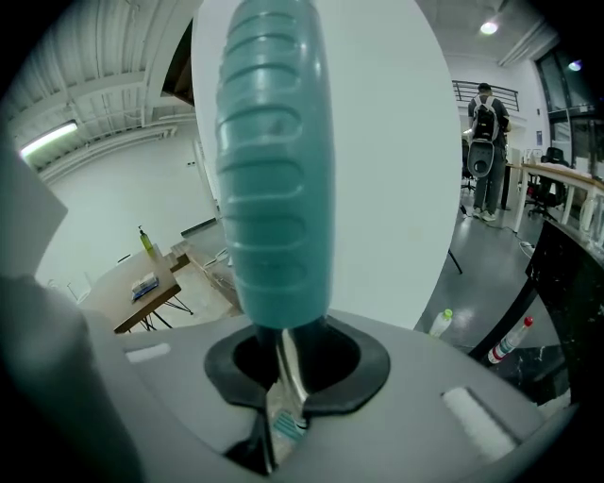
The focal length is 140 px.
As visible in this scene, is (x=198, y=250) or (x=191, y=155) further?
(x=191, y=155)

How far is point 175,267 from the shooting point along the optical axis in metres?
1.80

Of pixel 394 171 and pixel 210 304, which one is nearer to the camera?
pixel 394 171

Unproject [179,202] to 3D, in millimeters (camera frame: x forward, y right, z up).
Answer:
(2502, -2681, 698)

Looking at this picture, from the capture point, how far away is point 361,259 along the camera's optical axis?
6.35 inches

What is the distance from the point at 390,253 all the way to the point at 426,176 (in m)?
0.08

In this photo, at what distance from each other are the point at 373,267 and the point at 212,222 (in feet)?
12.54

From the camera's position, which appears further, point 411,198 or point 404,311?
point 404,311

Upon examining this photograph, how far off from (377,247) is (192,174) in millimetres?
3838

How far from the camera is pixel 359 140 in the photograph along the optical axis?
10.8cm

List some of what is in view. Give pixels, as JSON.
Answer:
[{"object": "bottle", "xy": [441, 322]}, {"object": "teal ribbed hand grip", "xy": [275, 180]}, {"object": "thin metal shaft", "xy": [285, 373]}]

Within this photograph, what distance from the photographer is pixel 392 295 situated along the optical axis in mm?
156

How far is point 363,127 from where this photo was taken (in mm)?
101

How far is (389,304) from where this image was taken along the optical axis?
163mm

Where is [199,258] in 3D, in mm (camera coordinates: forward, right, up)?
(1470, -1228, -295)

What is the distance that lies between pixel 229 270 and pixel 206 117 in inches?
45.84

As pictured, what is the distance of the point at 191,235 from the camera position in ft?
8.27

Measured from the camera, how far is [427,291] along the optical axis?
126 millimetres
